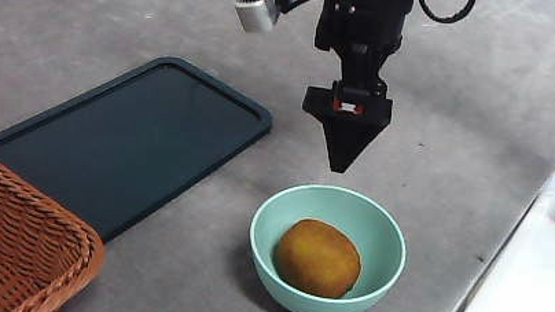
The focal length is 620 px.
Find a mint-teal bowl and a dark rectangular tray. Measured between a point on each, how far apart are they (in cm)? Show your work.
Mint-teal bowl: at (377, 238), depth: about 50.6 cm
Dark rectangular tray: at (133, 142), depth: about 59.5 cm
Gap across the image: about 24.0 cm
Depth gap = 59.5 - 50.6 = 8.9 cm
Straight-line distance = sqrt(gap across the image^2 + depth gap^2) = sqrt(24.0^2 + 8.9^2) = 25.6 cm
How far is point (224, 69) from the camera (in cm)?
71.6
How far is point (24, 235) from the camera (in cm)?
45.2
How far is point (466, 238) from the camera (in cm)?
57.9
